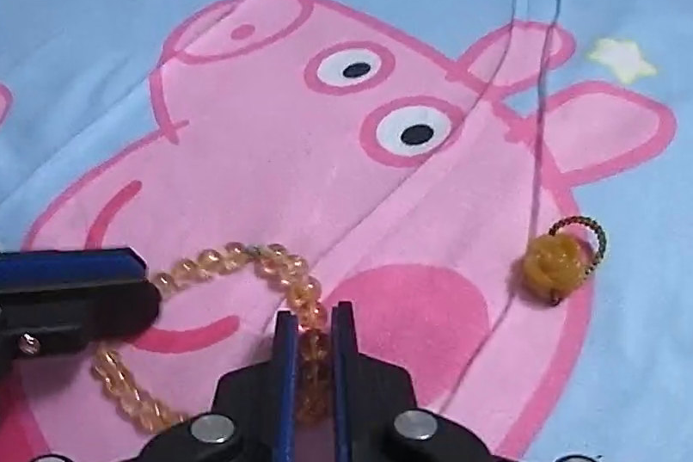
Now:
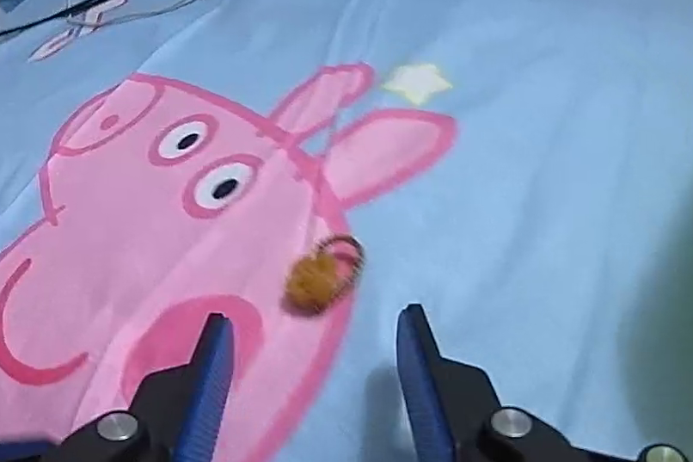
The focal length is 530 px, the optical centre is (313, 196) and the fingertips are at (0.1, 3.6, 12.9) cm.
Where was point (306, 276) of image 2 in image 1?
[547, 257]
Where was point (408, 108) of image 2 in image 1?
[621, 86]
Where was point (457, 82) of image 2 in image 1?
[662, 69]
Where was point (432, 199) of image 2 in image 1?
[663, 192]
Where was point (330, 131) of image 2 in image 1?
[539, 92]
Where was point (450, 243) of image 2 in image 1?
[687, 246]
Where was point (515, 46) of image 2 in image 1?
out of view
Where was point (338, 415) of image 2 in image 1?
[586, 430]
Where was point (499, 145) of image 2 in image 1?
out of view
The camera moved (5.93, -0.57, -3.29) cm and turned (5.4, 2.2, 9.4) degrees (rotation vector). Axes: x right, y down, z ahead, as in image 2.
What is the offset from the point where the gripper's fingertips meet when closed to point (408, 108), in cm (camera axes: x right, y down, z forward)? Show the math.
Match in image 1: (621, 86)
Lens distortion: too large to triangulate
Estimated depth ≈ 20.4 cm
Right of the camera = (x - centre x) · depth / focal length = (408 - 313) · 20.4 / 530 = 3.7 cm
Down from the camera = (y - centre y) · depth / focal length = (108 - 196) · 20.4 / 530 = -3.4 cm
From the fingertips = (right, down, depth) - fingertips = (3.7, -3.4, 20.4) - (0.1, 3.6, 12.9) = (3.6, -7.0, 7.5) cm
Is that point where the fingertips would close? no
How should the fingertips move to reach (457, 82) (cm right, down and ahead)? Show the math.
Match in image 1: (662, 69)
Lens distortion: too large to triangulate
Estimated depth ≈ 20.9 cm
Right of the camera ≈ 5.9 cm
Down from the camera ≈ -4.7 cm
From the fingertips = (right, down, depth) - fingertips = (5.9, -4.7, 20.9) - (0.1, 3.6, 12.9) = (5.8, -8.3, 8.0) cm
Is that point where the fingertips would close? no
